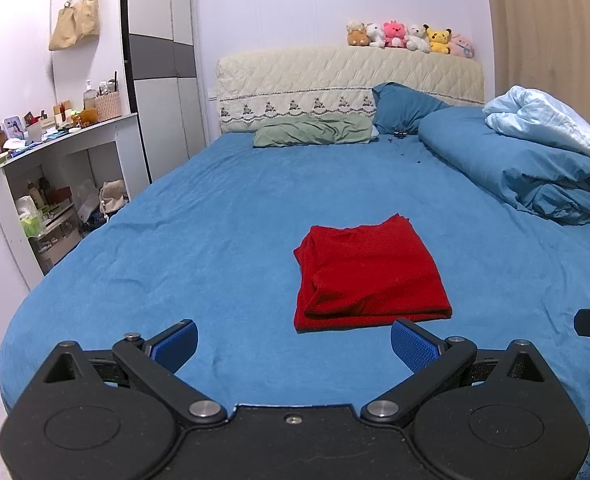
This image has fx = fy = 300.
> depth from camera for the red garment seen at (368, 274)
(in cm)
44.9
> What's the distance from my viewpoint to the spot at (503, 196), in cm?
67.3
> The spot at (364, 104) vs the bed seen at (176, 224): is the first one nearer the camera? (yes/no)
No.
